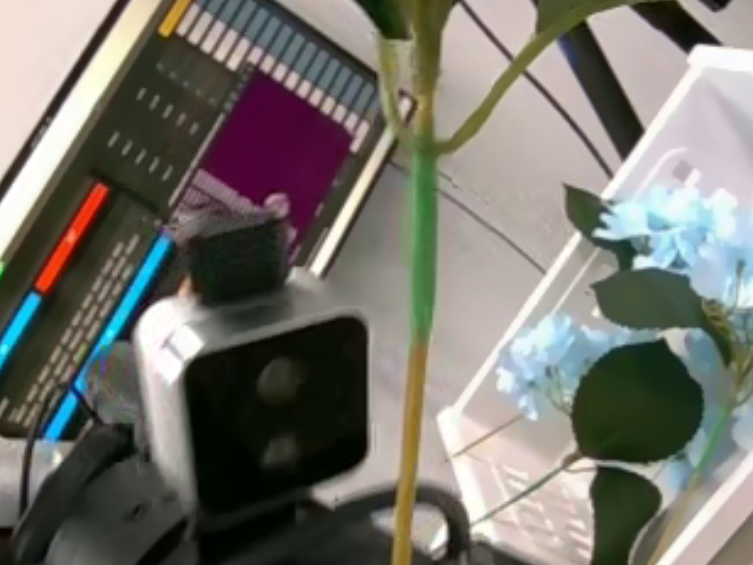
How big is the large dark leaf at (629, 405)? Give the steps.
True span ≈ 8.5 cm
Endpoints: (574, 413), (700, 395)
Span in the image = √((700 − 574)² + (413 − 395)²) = 127 px
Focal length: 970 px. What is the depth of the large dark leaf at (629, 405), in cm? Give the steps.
Distance from the camera = focal length × true span / span in the image = 970 × 8.5 / 127 = 64.9 cm
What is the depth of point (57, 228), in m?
2.140
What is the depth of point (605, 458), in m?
0.665
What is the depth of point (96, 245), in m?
2.154
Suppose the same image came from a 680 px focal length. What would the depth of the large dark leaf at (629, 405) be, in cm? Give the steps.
Distance from the camera = focal length × true span / span in the image = 680 × 8.5 / 127 = 45.5 cm
